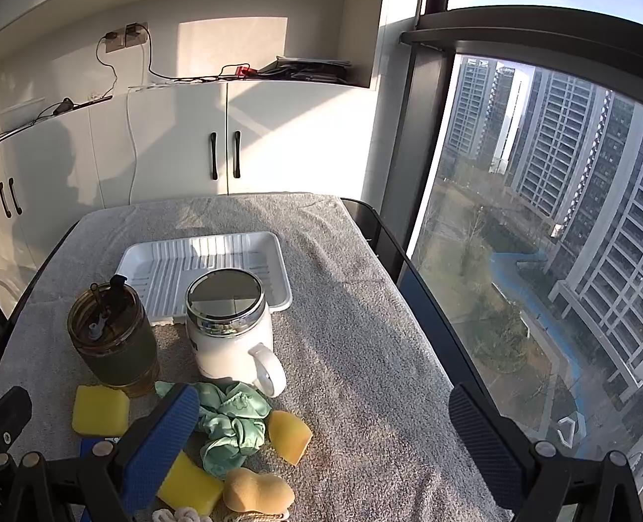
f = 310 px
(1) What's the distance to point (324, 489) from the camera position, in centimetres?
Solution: 22.7 centimeters
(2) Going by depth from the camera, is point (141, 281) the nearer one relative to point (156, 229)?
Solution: yes
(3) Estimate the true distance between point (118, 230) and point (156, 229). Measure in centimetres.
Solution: 10.2 centimeters
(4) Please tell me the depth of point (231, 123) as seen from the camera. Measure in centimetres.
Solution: 69.6 centimeters
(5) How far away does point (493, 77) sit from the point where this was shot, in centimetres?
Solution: 55.4 centimeters
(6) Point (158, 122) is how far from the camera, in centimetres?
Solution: 63.8 centimeters
